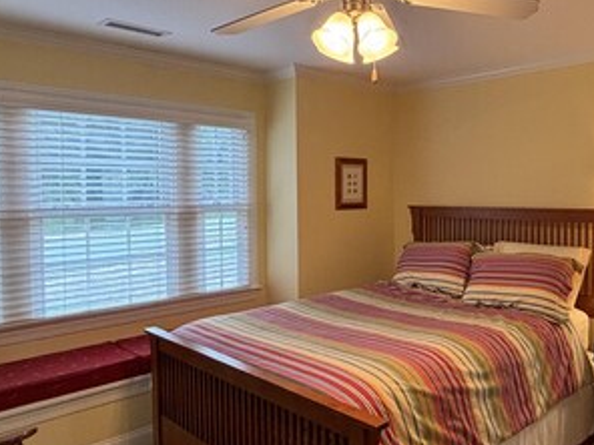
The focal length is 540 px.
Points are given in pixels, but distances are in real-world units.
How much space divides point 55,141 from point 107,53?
64 cm

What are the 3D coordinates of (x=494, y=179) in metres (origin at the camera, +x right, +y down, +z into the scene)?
(1.52, -0.33, 3.86)

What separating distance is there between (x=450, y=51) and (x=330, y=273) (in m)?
1.95

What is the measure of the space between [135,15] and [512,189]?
2.67 meters

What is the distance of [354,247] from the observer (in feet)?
14.7

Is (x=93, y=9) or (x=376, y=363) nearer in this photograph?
(x=376, y=363)

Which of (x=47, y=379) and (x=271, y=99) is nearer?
(x=47, y=379)

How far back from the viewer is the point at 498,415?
7.27 ft

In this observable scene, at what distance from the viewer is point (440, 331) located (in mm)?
2596

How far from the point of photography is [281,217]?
169 inches

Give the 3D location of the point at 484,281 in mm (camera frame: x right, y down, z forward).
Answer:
(1186, 370, 3191)

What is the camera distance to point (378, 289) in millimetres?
3741

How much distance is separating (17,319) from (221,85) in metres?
2.00

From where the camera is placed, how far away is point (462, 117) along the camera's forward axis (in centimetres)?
407

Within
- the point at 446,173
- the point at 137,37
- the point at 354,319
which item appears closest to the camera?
the point at 354,319

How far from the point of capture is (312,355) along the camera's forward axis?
237cm

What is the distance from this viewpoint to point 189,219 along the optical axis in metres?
4.14

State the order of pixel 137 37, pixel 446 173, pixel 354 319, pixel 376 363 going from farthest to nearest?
pixel 446 173 > pixel 137 37 > pixel 354 319 > pixel 376 363

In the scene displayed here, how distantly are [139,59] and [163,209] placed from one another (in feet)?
3.34

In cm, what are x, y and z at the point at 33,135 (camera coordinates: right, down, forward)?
(-148, -52, 353)

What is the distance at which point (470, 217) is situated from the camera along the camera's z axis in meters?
3.95

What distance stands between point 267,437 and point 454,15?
7.28ft
